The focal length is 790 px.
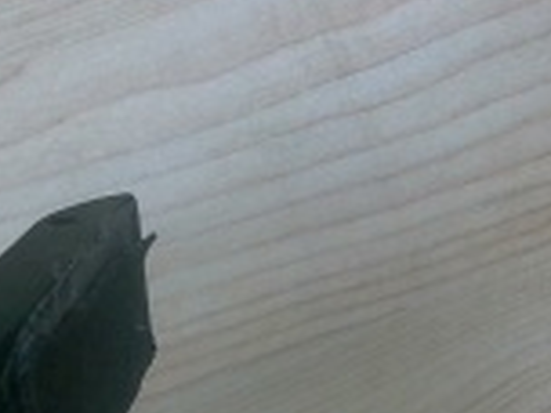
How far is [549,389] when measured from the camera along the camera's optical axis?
162mm

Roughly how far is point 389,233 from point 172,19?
0.239ft

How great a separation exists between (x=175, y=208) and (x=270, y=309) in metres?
0.032

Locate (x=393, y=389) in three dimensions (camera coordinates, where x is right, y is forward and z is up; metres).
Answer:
(0.026, 0.166, -0.040)

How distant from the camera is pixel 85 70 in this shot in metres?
0.192

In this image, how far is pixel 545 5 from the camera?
18.6 cm

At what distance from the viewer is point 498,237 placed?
17.2 centimetres

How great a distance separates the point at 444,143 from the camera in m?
0.179

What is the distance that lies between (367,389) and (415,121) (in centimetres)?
6.2

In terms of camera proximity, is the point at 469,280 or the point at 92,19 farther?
the point at 92,19

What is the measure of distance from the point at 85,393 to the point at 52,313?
0.039ft

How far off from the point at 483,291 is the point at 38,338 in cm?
11.4

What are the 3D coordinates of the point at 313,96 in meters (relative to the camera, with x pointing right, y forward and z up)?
(0.009, 0.185, 0.025)

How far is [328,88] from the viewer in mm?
185

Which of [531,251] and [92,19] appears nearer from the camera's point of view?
[531,251]

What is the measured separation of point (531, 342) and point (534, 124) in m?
0.050

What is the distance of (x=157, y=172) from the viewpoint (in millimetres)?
184

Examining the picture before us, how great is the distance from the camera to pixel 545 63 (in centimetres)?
18.2

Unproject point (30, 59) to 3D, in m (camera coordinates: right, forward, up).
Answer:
(-0.056, 0.194, 0.034)

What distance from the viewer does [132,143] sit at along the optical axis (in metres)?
0.186
